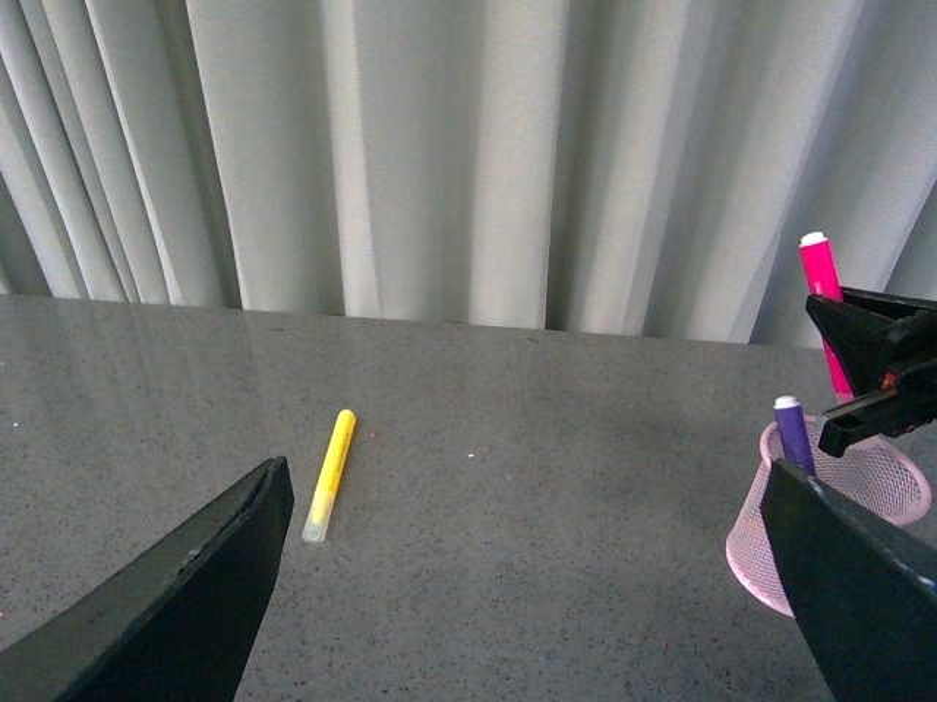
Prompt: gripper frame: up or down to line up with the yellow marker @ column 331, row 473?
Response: down

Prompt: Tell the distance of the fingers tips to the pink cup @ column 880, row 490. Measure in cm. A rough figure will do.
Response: 36 centimeters

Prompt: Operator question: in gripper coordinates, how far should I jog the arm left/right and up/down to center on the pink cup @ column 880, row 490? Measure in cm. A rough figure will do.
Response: 24 centimeters right, 18 centimeters down

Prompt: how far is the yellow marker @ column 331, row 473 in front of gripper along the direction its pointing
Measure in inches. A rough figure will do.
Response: 10 inches

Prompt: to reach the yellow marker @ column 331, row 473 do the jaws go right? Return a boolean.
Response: false

